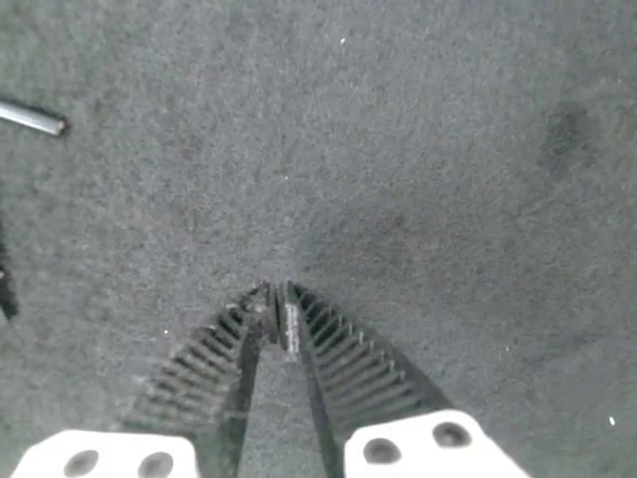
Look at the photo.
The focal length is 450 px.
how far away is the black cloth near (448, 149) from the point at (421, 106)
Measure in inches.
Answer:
0.6 inches
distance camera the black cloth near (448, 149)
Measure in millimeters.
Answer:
130 millimeters
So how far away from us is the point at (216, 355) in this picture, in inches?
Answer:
3.8 inches
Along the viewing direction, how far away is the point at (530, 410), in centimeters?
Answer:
15.6 centimeters
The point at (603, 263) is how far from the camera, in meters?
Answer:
0.140 meters
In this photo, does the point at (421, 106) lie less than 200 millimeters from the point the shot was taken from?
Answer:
yes
